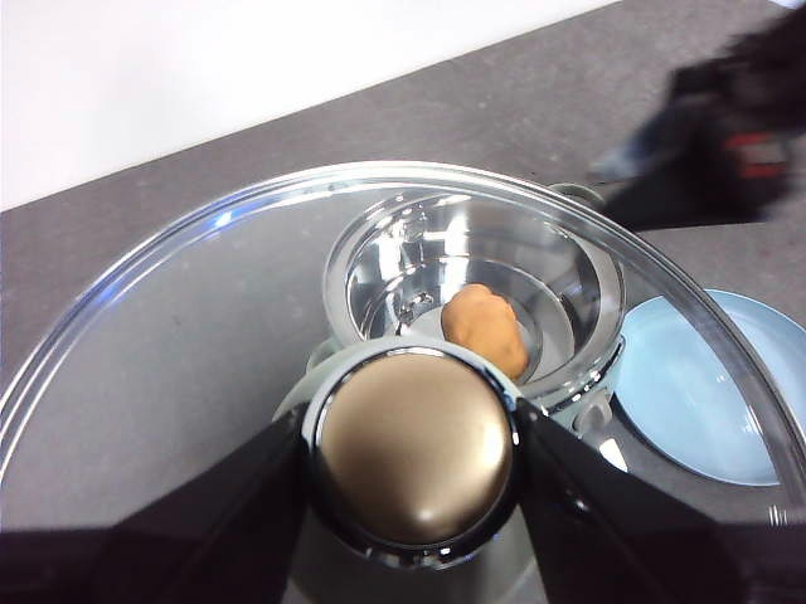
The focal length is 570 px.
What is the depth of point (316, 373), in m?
0.13
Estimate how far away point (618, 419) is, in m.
0.52
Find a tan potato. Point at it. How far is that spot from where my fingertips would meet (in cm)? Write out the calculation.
Where the fingertips would meet: pixel (411, 418), depth ≈ 13.3 cm
Tan potato: pixel (480, 321), depth ≈ 47.4 cm
Forward = object depth - fingertip depth = 47.4 - 13.3 = 34.1 cm
Right of the fingertips ≈ 5.7 cm
Down from the fingertips ≈ -1.1 cm
Distance = sqrt(forward^2 + right^2 + down^2) = sqrt(34.1^2 + 5.7^2 + (-1.1)^2) = 34.6 cm
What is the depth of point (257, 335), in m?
0.58
